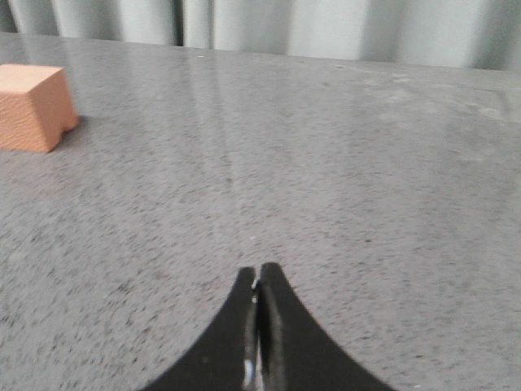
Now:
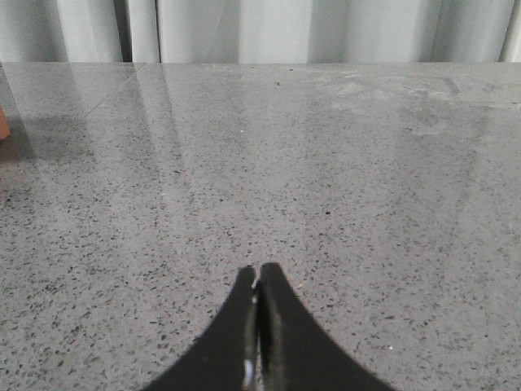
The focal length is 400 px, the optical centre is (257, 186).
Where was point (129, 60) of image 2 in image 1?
[182, 44]
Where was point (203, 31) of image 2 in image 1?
[257, 21]
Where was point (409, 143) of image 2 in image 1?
[452, 169]
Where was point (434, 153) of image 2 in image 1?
[476, 183]
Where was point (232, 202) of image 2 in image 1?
[278, 219]
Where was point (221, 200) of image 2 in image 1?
[267, 216]
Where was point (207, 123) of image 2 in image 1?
[257, 126]
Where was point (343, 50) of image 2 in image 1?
[396, 51]
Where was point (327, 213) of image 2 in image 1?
[367, 240]
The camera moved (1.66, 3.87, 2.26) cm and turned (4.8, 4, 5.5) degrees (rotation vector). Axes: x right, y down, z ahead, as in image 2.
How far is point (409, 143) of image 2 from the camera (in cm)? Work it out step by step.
In image 1: (452, 169)
Lens distortion: small
Without the rotation = (452, 169) rotated by (-4.8, -4, -5.5) degrees = (417, 186)
Disparity in y = 186 - 143 = 43 px
Pixels from centre = 186 - 186 = 0 px
Depth = (focal length · move down - pixels from centre · move ahead) / disparity = (400 · 3.87 - 0 · 2.26) / 43 = (1548 - 0) / 43 = 1548 / 43 = 36.0 cm
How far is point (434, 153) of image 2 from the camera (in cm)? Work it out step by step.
In image 1: (476, 183)
Lens distortion: small
Without the rotation = (476, 183) rotated by (-4.8, -4, -5.5) degrees = (441, 197)
Disparity in y = 197 - 153 = 44 px
Pixels from centre = 197 - 186 = 11 px
Depth = (focal length · move down - pixels from centre · move ahead) / disparity = (400 · 3.87 - 11 · 2.26) / 44 = (1548 - 24.86) / 44 = 1523.14 / 44 = 34.6 cm
